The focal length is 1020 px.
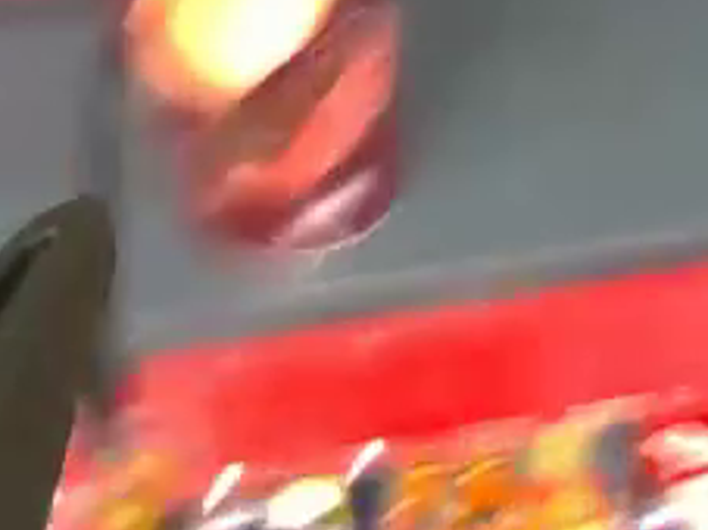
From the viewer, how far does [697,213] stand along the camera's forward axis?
0.833 feet

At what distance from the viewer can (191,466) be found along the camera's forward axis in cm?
26.2

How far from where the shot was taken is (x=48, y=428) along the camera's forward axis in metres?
0.110

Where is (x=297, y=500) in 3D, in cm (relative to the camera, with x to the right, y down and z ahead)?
(-3.4, 15.1, 65.4)

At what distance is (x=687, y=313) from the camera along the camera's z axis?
243 mm

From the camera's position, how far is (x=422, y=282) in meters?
0.252

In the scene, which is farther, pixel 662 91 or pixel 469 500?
pixel 469 500

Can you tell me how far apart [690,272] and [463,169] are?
0.068 m

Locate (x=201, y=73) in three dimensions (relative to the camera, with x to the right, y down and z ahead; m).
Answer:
(-0.031, -0.040, 0.219)

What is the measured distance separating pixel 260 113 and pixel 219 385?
0.069 m

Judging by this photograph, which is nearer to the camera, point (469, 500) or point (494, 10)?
point (494, 10)

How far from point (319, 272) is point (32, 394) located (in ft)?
0.516

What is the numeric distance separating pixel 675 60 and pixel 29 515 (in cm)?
24.3

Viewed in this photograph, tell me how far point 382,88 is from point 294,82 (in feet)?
0.098

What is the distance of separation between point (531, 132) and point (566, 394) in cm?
7.5

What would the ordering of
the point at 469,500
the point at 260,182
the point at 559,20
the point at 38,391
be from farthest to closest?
the point at 469,500 → the point at 559,20 → the point at 260,182 → the point at 38,391

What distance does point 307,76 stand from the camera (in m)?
0.221

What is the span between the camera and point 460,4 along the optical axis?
1.059 feet

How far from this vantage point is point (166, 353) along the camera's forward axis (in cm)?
25.5

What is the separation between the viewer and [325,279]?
0.258 metres

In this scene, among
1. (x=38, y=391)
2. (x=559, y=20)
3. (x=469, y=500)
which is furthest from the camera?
(x=469, y=500)

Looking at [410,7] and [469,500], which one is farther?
[469,500]

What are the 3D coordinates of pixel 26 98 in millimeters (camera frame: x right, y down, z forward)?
(-101, -52, 329)
